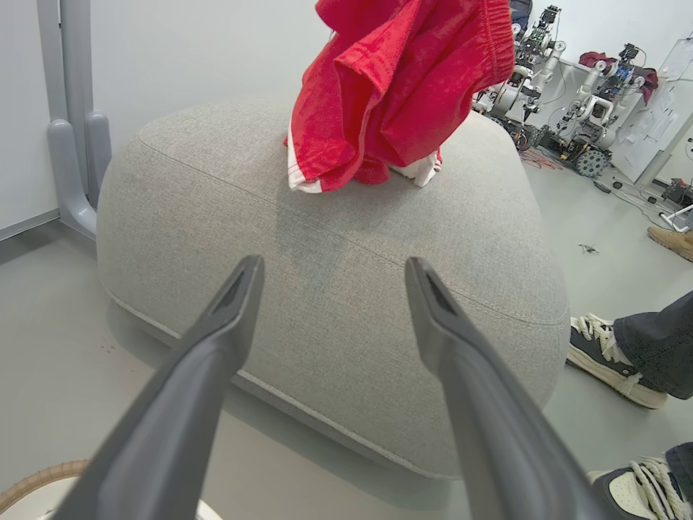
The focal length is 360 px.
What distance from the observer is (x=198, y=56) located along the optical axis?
721mm

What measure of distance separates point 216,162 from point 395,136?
0.618 feet

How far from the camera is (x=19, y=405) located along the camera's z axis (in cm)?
40.0

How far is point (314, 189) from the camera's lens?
0.287m

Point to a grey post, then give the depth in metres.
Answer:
(71, 144), 0.531 metres

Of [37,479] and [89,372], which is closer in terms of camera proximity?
[37,479]

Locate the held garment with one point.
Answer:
(395,87)

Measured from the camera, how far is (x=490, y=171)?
55.0 centimetres

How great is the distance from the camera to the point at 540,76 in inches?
108.82

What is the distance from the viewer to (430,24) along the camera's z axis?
242 mm

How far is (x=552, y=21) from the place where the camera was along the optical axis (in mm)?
2562

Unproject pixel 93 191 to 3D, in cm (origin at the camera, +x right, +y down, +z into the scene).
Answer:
(-47.4, -12.8, 62.4)

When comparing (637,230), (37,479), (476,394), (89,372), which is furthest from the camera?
(637,230)

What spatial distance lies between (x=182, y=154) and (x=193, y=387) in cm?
35.2

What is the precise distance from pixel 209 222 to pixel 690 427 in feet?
3.493

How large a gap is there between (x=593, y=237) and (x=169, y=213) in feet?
6.428

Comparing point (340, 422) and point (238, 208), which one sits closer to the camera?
point (238, 208)

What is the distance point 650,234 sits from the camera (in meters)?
2.063

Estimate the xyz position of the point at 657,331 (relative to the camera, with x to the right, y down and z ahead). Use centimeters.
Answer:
(63.4, 14.7, 73.8)

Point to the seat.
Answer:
[330, 239]
